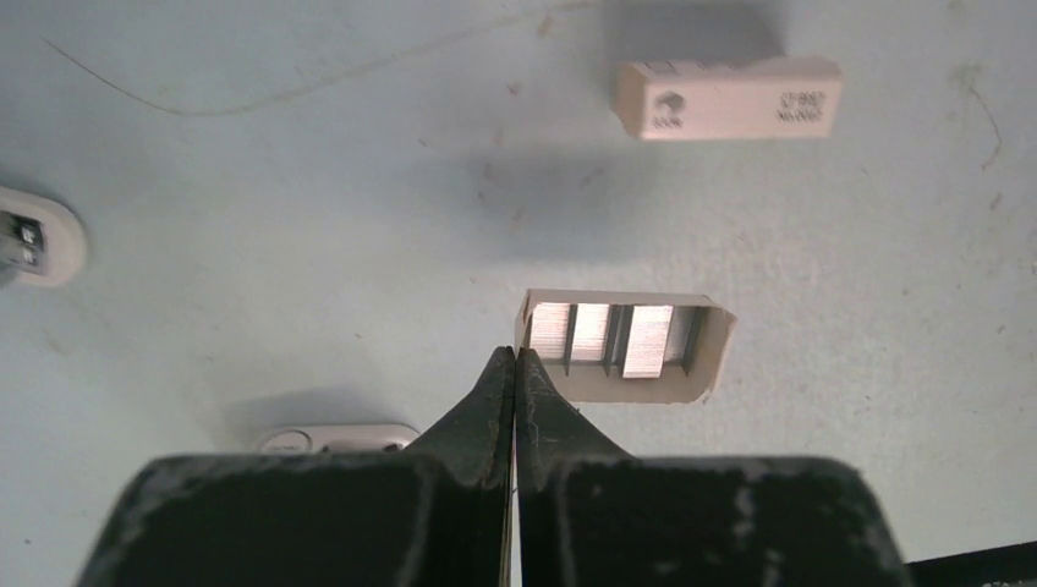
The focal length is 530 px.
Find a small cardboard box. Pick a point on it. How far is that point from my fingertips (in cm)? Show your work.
Where the fingertips would meet: at (515, 358), depth: about 14.9 cm
Small cardboard box: at (768, 98), depth: about 13.8 cm
Forward = object depth - fingertip depth = 13.8 - 14.9 = -1.1 cm
Right of the fingertips: about 6.7 cm
Down from the fingertips: about -7.0 cm
Straight-line distance = sqrt(forward^2 + right^2 + down^2) = sqrt((-1.1)^2 + 6.7^2 + (-7.0)^2) = 9.8 cm
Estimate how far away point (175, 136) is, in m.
0.16
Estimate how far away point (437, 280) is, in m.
0.19
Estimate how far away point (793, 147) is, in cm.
17.5
